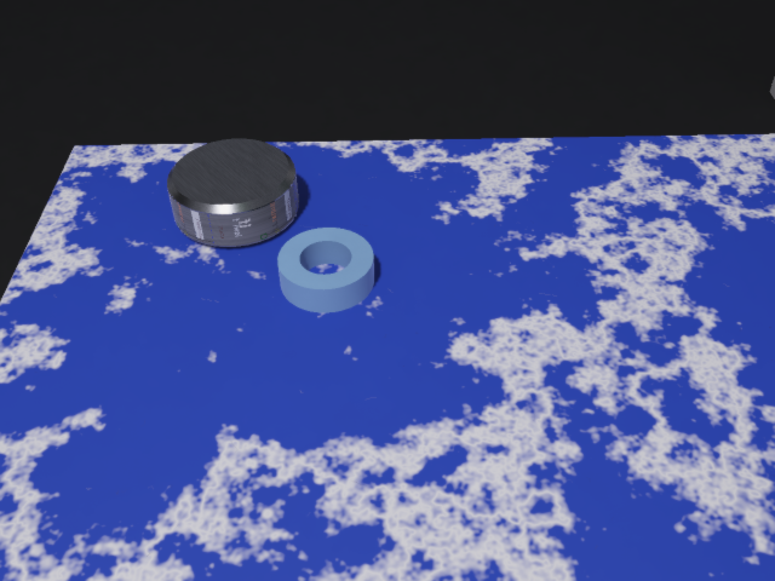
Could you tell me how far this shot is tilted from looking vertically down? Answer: 48 degrees
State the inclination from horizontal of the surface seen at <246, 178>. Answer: 0 degrees
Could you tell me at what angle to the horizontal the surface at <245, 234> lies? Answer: 90 degrees
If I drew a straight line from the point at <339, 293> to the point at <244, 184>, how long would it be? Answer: 0.107 meters
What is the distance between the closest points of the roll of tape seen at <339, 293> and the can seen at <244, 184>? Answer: 0.025 meters
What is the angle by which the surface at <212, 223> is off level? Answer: 90 degrees
